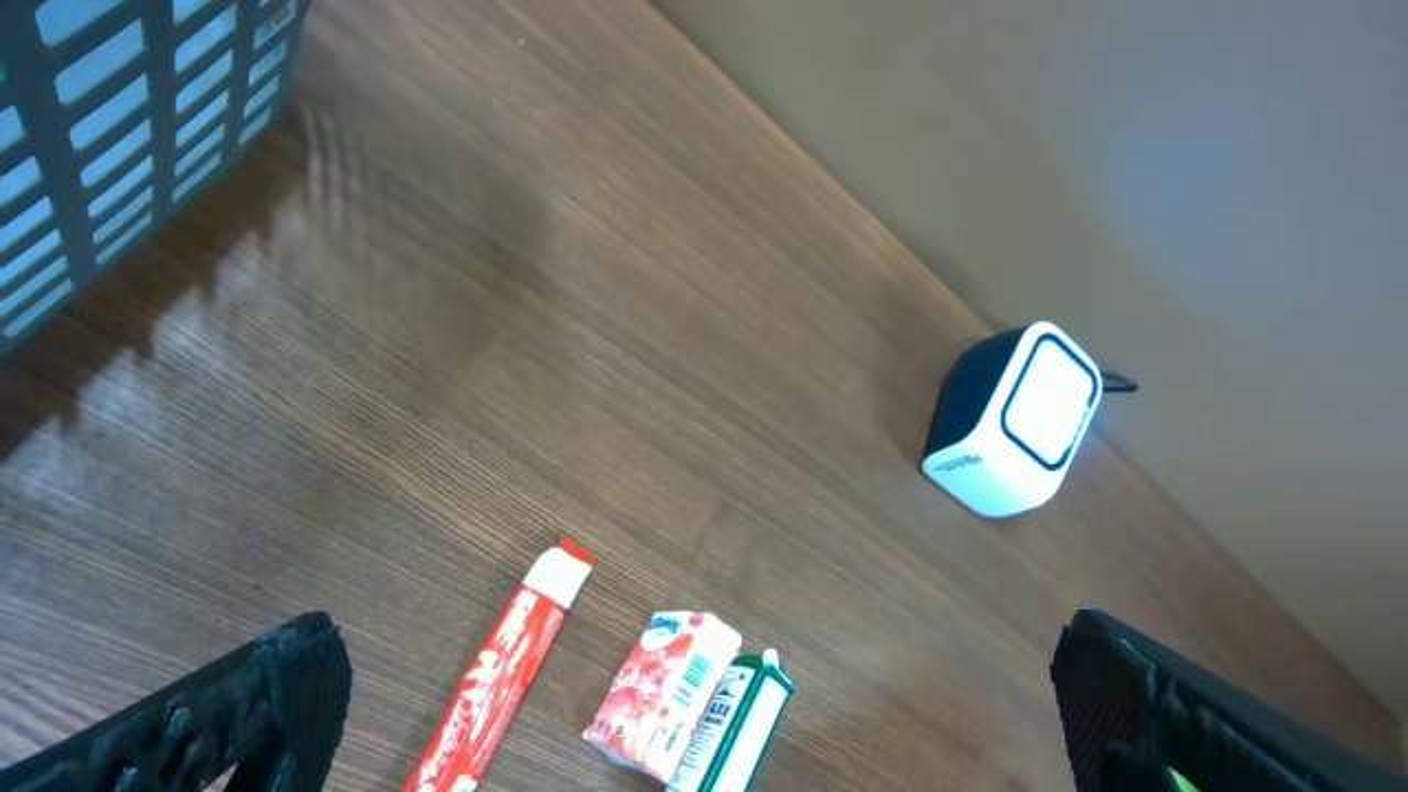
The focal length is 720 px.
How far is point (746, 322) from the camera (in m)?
0.475
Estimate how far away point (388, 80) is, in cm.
38.6
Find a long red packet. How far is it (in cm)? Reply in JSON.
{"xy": [507, 663], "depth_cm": 33.2}
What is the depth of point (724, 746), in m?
0.353
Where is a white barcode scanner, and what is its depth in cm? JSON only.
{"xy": [1024, 386], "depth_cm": 49.3}
